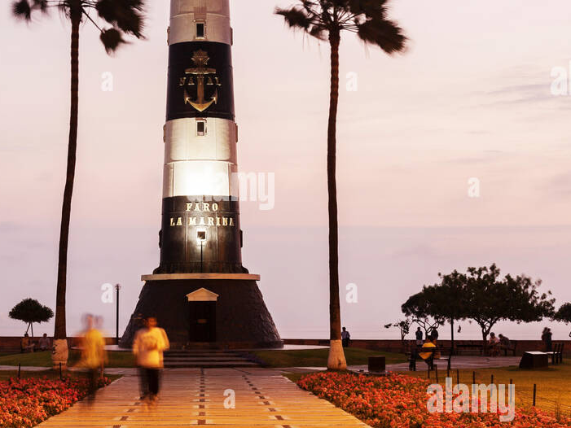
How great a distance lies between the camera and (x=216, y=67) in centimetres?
4301

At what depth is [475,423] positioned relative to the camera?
535 inches

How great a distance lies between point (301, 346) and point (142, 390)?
3115 cm

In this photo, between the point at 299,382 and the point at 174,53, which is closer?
the point at 299,382

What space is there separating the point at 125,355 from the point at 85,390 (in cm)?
1586

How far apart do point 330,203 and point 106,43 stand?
397 inches

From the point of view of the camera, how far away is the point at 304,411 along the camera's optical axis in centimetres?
1796

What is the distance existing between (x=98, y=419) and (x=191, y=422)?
1.83 meters

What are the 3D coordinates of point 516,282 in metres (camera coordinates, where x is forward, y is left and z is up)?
(76.13, -18.20, -5.46)

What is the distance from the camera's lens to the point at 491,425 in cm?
1339

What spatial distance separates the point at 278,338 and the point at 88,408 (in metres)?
26.6

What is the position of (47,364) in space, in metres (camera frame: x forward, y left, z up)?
(34.23, 8.72, -5.54)

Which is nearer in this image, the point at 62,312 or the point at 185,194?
the point at 62,312

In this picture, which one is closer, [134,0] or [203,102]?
[134,0]

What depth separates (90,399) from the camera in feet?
56.3

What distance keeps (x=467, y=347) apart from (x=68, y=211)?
25568mm

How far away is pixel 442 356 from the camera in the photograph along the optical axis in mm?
48204

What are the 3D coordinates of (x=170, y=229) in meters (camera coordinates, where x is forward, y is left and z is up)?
(42.64, 5.21, -0.72)

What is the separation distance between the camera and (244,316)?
4272 cm

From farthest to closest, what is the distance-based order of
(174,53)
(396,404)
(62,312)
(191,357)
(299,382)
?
(174,53)
(191,357)
(62,312)
(299,382)
(396,404)

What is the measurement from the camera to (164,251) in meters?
42.9

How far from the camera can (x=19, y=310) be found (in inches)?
2389

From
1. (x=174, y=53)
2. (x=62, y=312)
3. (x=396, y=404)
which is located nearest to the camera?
(x=396, y=404)
